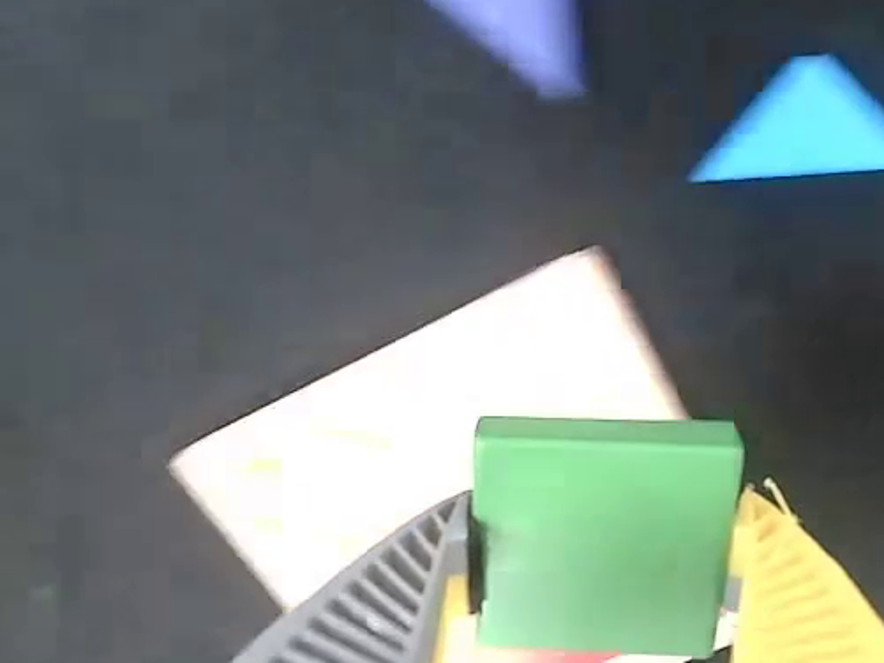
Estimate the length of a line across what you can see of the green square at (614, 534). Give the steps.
Real size ≈ 3.7 cm
Endpoints: (479, 527), (729, 540)
Size in the image = √((729 - 479)² + (540 - 527)²) = 250 px
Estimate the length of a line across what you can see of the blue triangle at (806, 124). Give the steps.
Real size ≈ 2.5 cm
Endpoints: (802, 56), (810, 172)
Size in the image = √((810 - 802)² + (172 - 56)²) = 116 px
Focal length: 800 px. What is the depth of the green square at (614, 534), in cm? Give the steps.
Depth = focal length × real size / size in the image = 800 × 3.7 / 250 = 11.8 cm
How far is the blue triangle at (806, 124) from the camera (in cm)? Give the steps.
Depth = focal length × real size / size in the image = 800 × 2.5 / 116 = 17.2 cm
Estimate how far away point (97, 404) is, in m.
0.213
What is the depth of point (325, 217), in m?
0.192
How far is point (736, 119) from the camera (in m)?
0.179
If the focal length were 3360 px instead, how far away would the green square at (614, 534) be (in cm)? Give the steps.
Depth = focal length × real size / size in the image = 3360 × 3.7 / 250 = 49.7 cm
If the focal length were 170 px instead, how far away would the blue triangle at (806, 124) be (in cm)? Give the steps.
Depth = focal length × real size / size in the image = 170 × 2.5 / 116 = 3.7 cm
